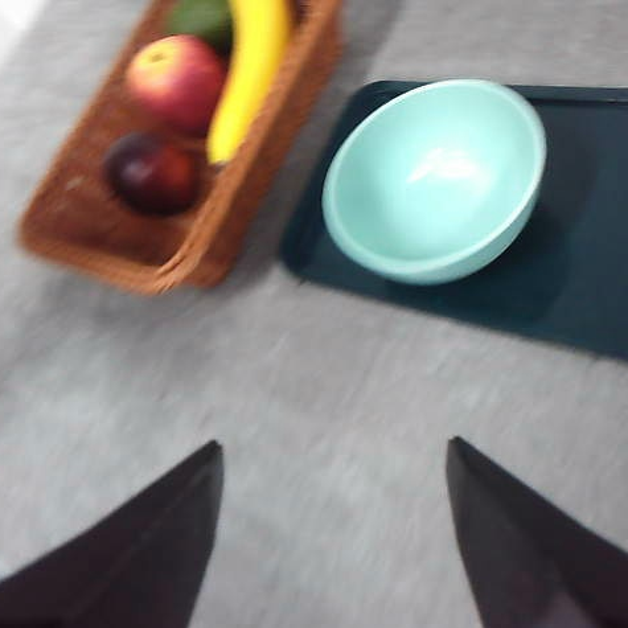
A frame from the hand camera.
<question>How far left or right should I steer the arm to line up with the brown wicker basket at pixel 95,235?</question>
<answer>The left-right offset of the brown wicker basket at pixel 95,235 with respect to the end effector is 19.6 cm to the left.</answer>
<question>how far to strafe and how far to raise or lower to aim at the red apple-like fruit at pixel 177,79</question>
<answer>The planar move that aligns the end effector with the red apple-like fruit at pixel 177,79 is 11.6 cm to the left and 7.5 cm up.</answer>
<question>Euclidean distance, fingertips → the dark maroon plum at pixel 152,175?</question>
<answer>Distance from the claw tips to the dark maroon plum at pixel 152,175 is estimated at 36.1 cm.</answer>
<question>Gripper-to-yellow banana at pixel 243,70 alignment offset, please.</question>
<answer>To center the yellow banana at pixel 243,70 on the tool axis, the gripper moves 6.6 cm to the left and 8.1 cm up.</answer>
<question>What's the approach-axis offset to the red apple-like fruit at pixel 177,79 from the fingertips?</question>
<answer>Depth-wise, along the approach, the red apple-like fruit at pixel 177,79 lies in front of the fingers by 38.0 cm.</answer>
<question>Along the approach direction, how far must the gripper still advance to reach the yellow banana at pixel 243,70?</question>
<answer>The forward offset of the yellow banana at pixel 243,70 from the gripper's fingertips along the tool axis is 37.7 cm.</answer>
